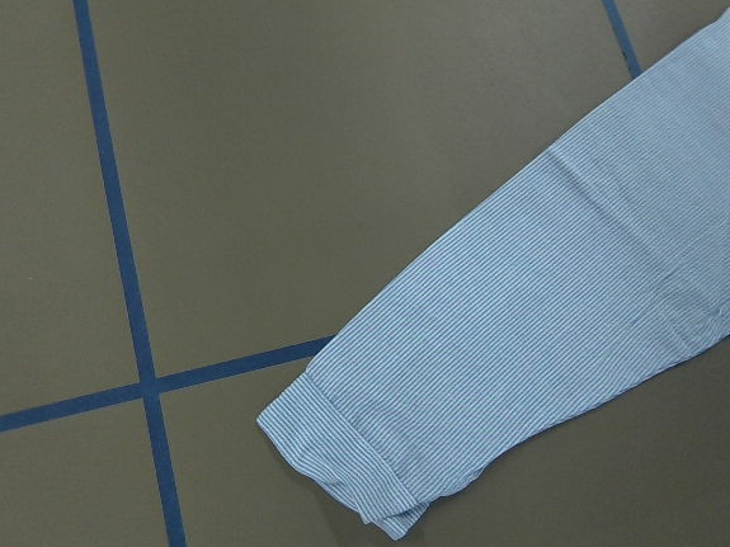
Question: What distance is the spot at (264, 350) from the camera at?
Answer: Approximately 0.381 metres.

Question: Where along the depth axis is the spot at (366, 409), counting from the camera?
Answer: Estimated at 0.374 metres.

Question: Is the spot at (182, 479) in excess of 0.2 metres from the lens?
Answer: yes

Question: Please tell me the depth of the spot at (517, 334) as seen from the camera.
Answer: Roughly 0.399 metres from the viewpoint.

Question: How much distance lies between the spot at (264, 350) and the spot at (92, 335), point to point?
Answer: I'd say 0.109 metres.

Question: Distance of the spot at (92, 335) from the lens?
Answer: The spot at (92, 335) sits about 0.370 metres away.

